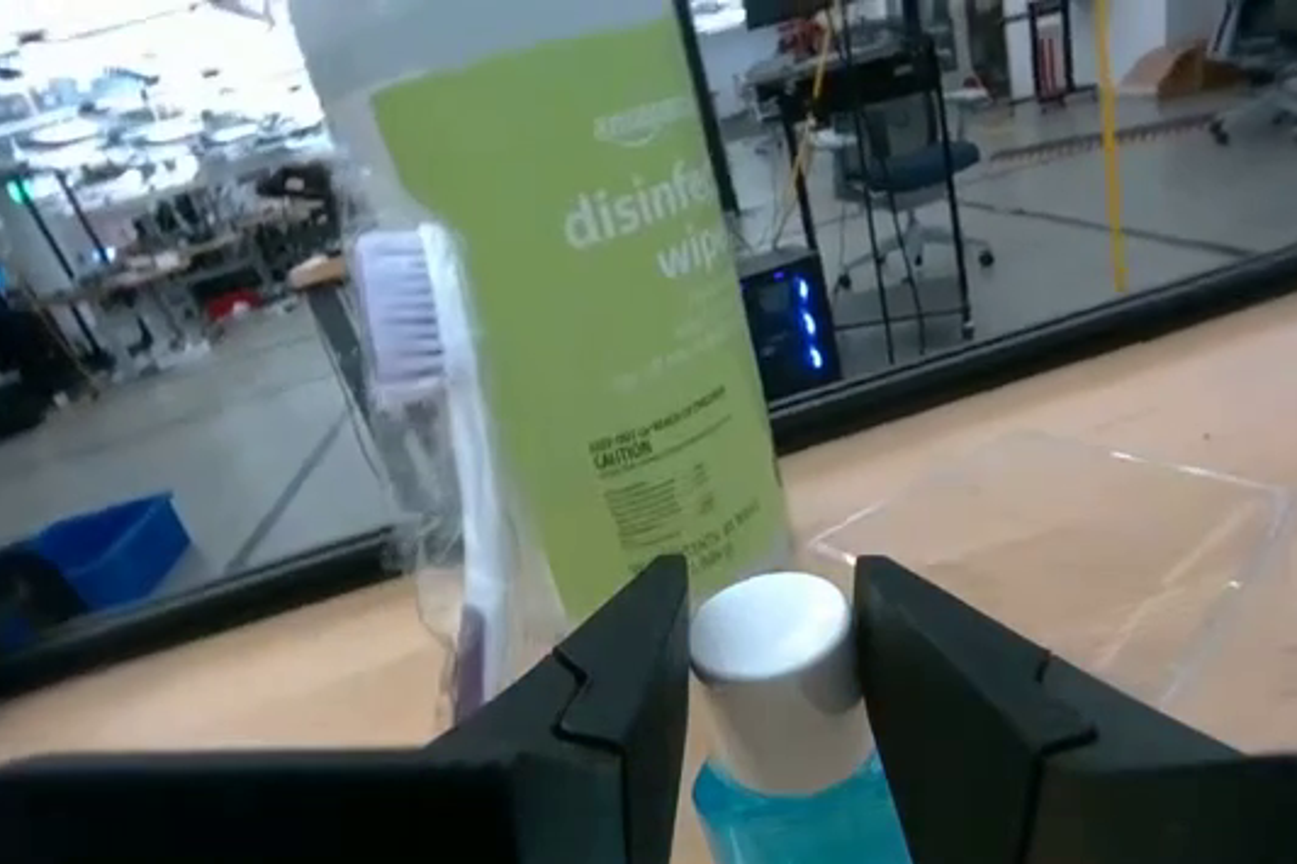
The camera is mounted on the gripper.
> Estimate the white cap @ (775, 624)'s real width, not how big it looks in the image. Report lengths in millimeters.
My estimate is 18 millimeters.
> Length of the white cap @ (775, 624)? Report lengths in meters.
It comes to about 0.028 meters.
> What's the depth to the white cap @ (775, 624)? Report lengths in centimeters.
10.2 centimeters from the camera.
